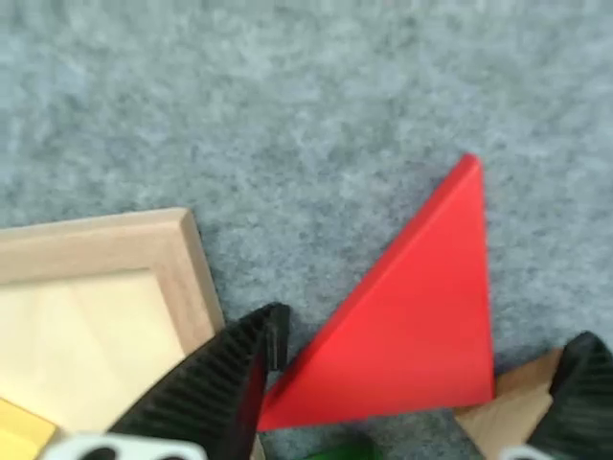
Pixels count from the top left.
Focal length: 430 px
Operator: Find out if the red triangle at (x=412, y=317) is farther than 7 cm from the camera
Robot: yep
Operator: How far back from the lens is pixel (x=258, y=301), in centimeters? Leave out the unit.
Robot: 11.3
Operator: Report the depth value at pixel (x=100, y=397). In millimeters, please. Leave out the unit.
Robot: 125
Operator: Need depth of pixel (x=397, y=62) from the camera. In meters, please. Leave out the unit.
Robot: 0.088
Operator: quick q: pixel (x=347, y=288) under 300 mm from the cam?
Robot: yep
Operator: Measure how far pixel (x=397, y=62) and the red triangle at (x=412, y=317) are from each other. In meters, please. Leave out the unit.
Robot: 0.058
